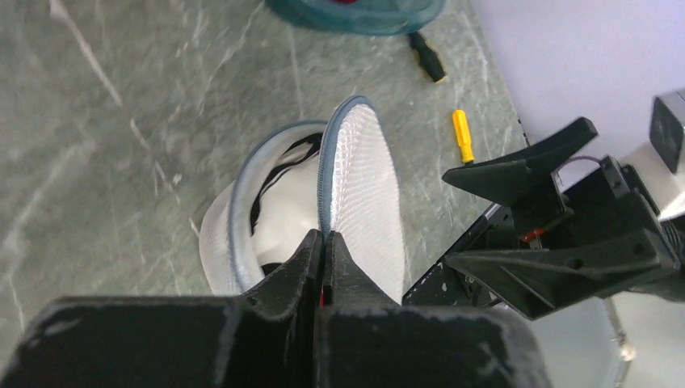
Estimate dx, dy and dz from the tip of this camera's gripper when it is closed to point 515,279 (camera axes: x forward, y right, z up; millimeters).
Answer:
(97, 130, -42)

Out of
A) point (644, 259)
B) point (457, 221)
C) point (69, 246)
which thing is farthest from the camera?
point (457, 221)

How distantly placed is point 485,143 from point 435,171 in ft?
0.469

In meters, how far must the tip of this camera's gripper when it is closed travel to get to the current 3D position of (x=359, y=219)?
0.027

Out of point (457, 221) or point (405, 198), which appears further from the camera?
point (457, 221)

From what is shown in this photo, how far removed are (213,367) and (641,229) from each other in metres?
0.260

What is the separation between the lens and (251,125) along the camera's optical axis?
363 millimetres

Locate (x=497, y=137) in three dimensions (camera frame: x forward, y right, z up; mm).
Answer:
(620, 279, 104)

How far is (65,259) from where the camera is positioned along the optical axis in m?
0.266

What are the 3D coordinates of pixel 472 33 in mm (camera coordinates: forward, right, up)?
(613, 231, 288)

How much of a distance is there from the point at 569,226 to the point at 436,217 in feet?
0.768

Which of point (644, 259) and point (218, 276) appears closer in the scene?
point (644, 259)

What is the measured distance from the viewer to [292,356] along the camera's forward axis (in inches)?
2.06

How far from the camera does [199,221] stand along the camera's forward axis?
32.3 centimetres

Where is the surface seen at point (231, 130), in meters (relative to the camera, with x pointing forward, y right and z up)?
(0.350, -0.111, 0.066)

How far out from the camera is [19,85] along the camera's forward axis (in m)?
0.263

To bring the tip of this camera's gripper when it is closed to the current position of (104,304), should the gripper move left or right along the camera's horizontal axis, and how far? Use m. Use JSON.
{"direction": "left", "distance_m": 0.017}

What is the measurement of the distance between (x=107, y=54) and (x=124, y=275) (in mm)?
189

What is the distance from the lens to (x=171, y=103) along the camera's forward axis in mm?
321

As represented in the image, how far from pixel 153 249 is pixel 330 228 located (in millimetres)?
224

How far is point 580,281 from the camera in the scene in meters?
0.233

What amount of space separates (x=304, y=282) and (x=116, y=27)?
332 millimetres

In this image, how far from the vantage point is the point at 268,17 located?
1.273 feet

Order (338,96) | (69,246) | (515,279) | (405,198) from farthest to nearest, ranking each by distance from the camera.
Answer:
(405,198) > (338,96) > (69,246) > (515,279)

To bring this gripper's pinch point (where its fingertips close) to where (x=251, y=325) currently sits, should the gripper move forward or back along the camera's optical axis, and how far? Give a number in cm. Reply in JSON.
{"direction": "back", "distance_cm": 11.1}

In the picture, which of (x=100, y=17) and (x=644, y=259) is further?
(x=100, y=17)

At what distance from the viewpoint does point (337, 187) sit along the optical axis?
0.152m
